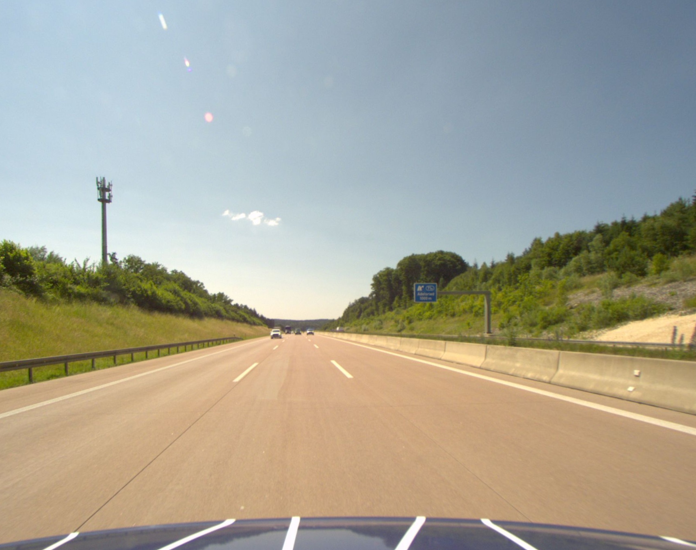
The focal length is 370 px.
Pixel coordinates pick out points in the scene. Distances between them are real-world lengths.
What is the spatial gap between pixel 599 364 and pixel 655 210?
100100mm

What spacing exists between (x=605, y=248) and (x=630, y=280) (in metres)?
33.2

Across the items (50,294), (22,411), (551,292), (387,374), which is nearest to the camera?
(22,411)

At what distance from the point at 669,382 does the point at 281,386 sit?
26.5 ft

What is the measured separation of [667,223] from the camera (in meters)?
76.8

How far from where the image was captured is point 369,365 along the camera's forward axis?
1516cm

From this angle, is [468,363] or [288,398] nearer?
[288,398]

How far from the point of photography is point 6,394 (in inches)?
358

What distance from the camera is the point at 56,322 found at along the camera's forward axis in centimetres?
2156

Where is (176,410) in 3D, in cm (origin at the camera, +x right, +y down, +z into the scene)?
(-366, 282, 703)

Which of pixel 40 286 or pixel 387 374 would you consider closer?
pixel 387 374

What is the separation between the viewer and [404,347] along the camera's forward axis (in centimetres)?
2235

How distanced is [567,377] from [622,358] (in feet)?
3.68

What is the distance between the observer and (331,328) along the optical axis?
7399 cm

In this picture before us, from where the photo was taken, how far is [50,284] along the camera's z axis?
26422 millimetres

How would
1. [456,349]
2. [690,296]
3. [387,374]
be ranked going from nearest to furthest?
[387,374], [456,349], [690,296]

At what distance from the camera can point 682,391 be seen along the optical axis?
6.70 metres

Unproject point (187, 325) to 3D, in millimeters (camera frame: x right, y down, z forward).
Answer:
(-23445, 7244, 50120)

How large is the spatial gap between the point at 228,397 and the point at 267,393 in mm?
1013

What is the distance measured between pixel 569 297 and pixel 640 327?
1822cm

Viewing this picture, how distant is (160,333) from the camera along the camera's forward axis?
116ft

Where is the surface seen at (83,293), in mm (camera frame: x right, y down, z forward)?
(-24426, 1558, 30977)

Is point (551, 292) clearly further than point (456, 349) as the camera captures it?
Yes
